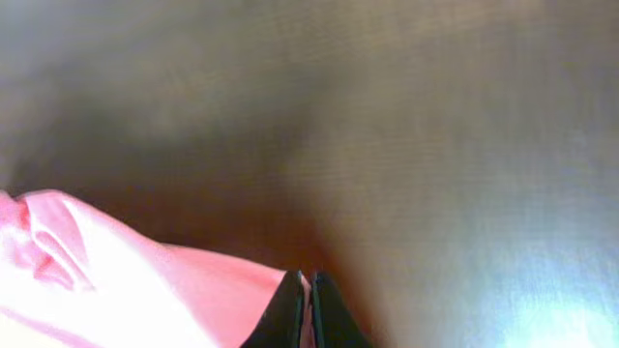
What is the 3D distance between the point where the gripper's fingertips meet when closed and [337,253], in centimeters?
8.5

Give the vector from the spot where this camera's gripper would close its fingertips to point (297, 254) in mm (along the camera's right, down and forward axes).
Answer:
(-5, 14, 92)

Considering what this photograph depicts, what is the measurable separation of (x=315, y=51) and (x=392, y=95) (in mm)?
48

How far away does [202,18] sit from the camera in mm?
192

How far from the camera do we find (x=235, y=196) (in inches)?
7.76

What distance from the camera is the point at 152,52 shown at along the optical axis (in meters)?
0.21

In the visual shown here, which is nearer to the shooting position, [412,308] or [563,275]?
[563,275]

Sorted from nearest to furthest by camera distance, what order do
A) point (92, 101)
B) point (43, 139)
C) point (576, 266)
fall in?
1. point (576, 266)
2. point (92, 101)
3. point (43, 139)

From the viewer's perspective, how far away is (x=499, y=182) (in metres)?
0.15

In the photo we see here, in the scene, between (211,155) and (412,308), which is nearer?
(412,308)

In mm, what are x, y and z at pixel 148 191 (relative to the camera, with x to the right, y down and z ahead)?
(-112, 13, 222)

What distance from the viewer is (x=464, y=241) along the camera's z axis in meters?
0.15

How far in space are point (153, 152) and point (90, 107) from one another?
0.07 metres

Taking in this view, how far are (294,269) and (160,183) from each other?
0.365ft

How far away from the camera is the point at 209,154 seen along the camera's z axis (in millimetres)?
201

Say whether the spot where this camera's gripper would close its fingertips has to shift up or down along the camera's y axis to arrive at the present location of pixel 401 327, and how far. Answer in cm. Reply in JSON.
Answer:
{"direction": "down", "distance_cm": 4.9}

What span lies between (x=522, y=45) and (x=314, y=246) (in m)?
0.14

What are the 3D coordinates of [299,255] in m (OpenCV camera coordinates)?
(-0.004, 0.049, 0.186)

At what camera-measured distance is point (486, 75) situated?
143 millimetres

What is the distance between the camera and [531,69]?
0.14 metres

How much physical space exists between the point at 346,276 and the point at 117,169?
182 mm

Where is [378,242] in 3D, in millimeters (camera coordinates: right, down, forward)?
(39, 37, 169)

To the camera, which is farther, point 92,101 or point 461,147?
point 92,101

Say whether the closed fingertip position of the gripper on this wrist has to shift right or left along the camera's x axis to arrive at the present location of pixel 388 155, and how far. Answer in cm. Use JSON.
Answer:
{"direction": "right", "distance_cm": 4.2}

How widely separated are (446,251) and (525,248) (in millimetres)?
34

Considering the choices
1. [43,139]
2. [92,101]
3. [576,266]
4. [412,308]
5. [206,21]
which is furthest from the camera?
[43,139]

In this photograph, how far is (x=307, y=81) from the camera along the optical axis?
0.17m
